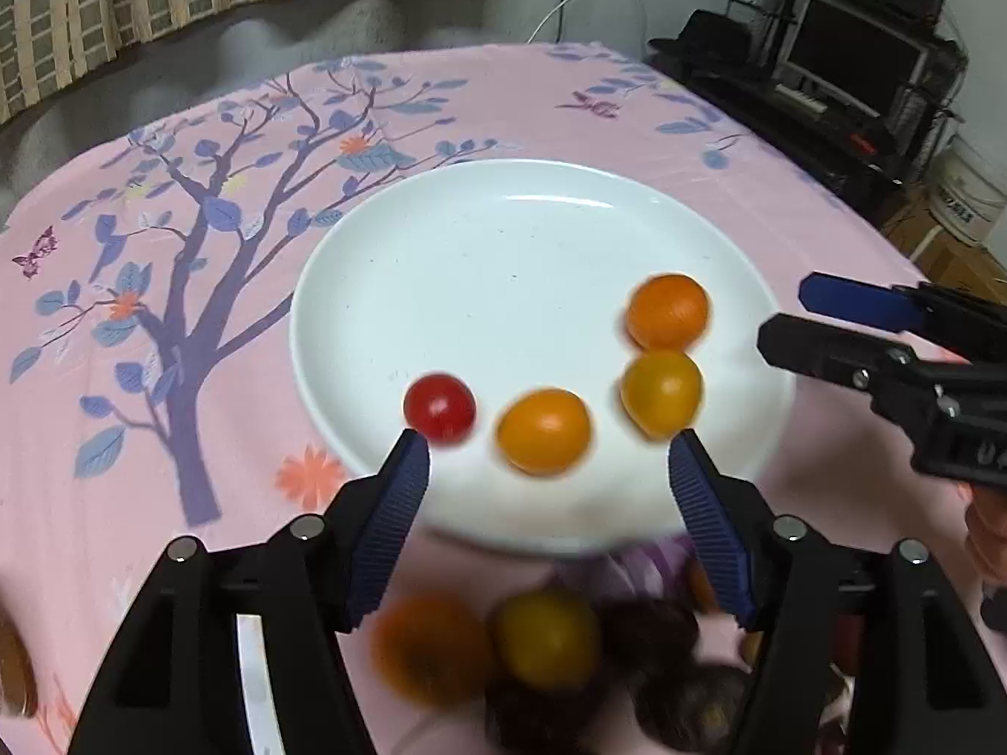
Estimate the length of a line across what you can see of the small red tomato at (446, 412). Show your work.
Actual size ≈ 3.1 cm
Opposite edges: (411, 383), (471, 432)
Size in pixels = √((471 − 411)² + (432 − 383)²) = 77 px
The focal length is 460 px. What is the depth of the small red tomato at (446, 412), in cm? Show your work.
Depth = focal length × actual size ÷ size in pixels = 460 × 3.1 ÷ 77 = 18.5 cm
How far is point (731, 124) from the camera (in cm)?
45.3
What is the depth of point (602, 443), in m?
0.201
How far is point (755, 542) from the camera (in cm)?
7.1
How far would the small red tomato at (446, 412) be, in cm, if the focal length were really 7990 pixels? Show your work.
Depth = focal length × actual size ÷ size in pixels = 7990 × 3.1 ÷ 77 = 321.7 cm
